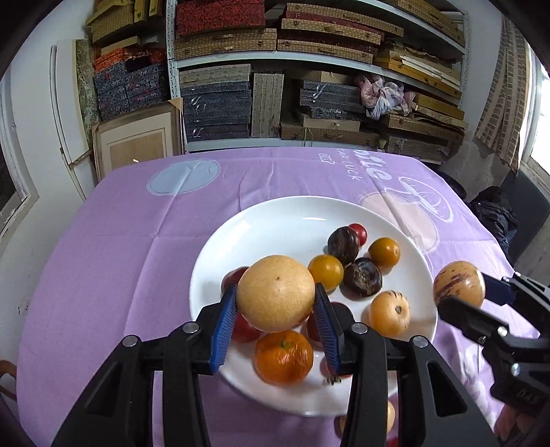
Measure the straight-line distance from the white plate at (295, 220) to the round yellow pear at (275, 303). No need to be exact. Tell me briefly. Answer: approx 19 centimeters
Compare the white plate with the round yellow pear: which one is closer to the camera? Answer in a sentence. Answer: The nearer one is the round yellow pear.
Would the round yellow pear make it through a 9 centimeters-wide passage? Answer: yep
